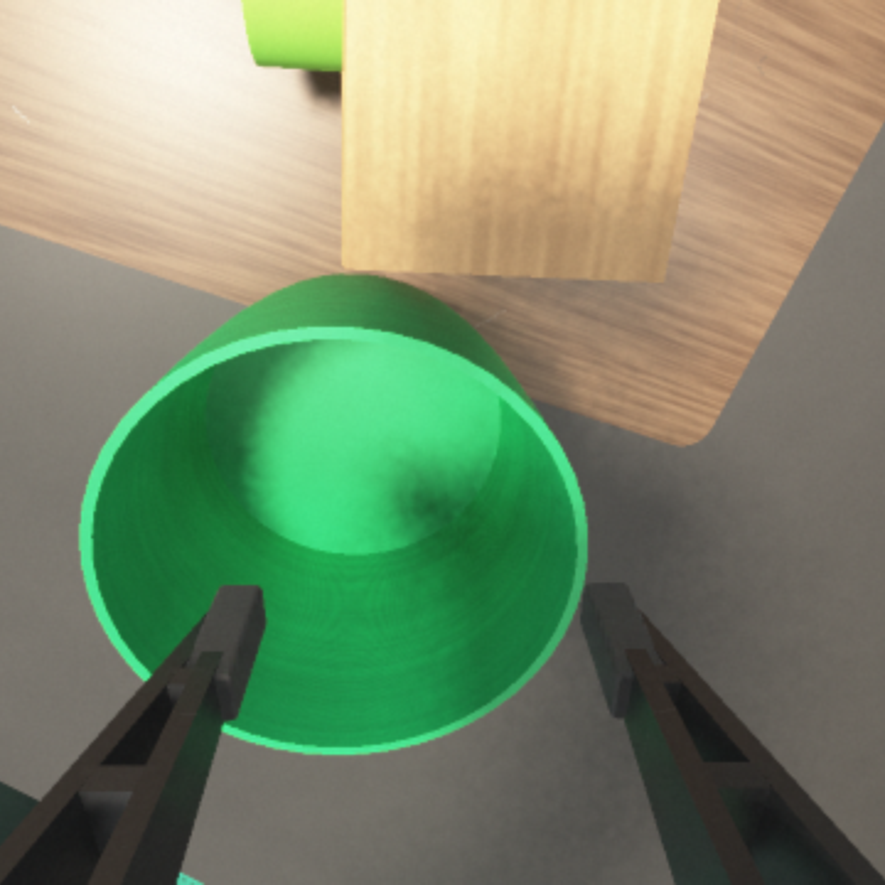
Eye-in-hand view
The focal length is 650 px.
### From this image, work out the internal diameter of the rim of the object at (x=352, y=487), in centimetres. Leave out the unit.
10.1

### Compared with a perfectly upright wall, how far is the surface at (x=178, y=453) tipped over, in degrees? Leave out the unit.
3

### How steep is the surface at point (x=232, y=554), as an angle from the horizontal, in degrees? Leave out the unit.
86

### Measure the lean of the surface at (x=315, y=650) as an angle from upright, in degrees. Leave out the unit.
2

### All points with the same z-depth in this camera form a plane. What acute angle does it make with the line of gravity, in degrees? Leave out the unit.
66

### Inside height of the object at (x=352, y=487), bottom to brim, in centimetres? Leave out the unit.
7.9

